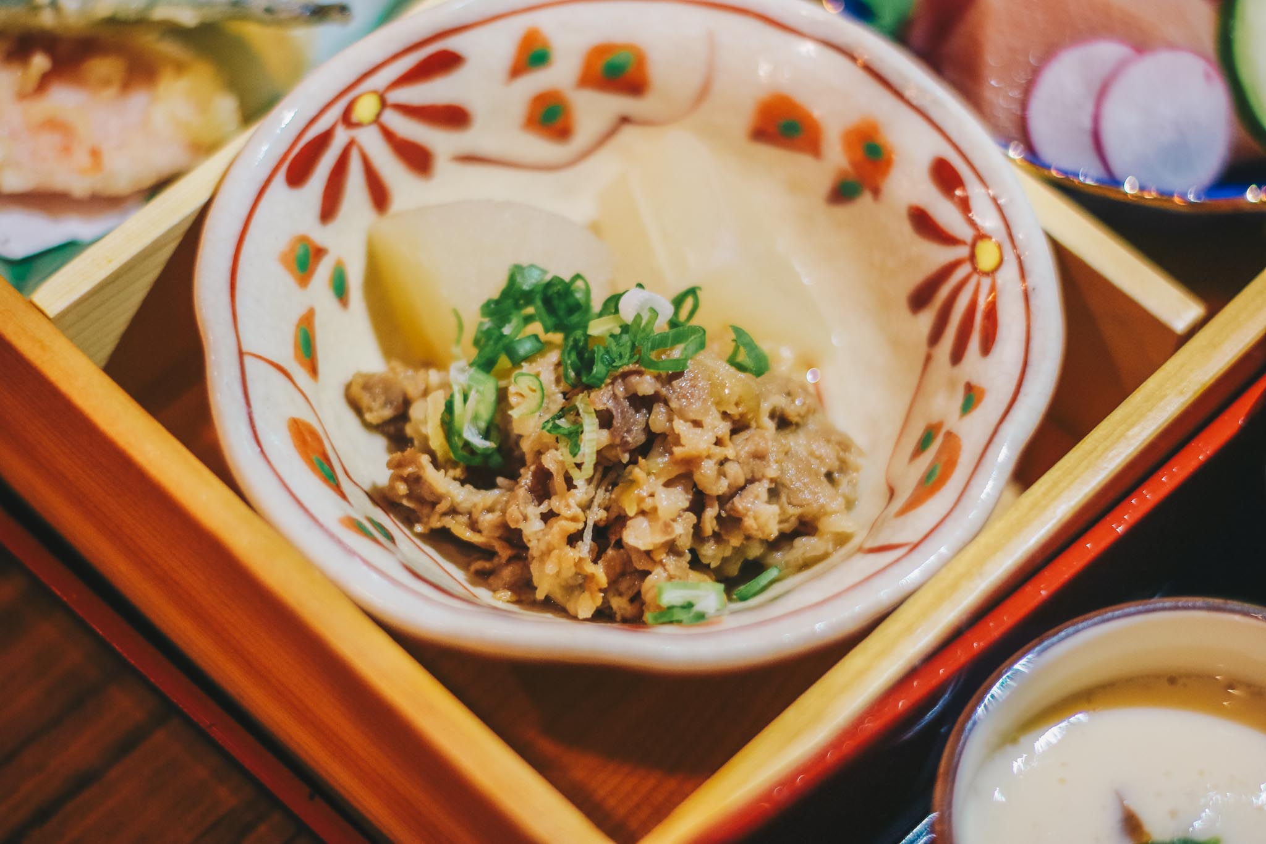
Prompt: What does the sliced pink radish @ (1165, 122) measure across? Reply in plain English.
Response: 0.9 inches or so.

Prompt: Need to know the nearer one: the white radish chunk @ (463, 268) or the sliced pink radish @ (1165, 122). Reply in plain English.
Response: It looks like the white radish chunk is nearer.

